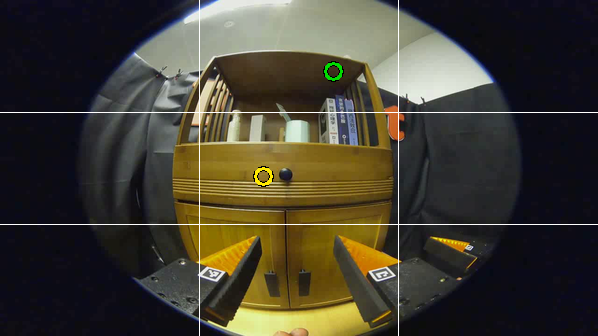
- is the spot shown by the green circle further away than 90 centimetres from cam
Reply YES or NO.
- NO
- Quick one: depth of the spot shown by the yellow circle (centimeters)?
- The camera sees the spot shown by the yellow circle at a depth of 27.6 centimetres.
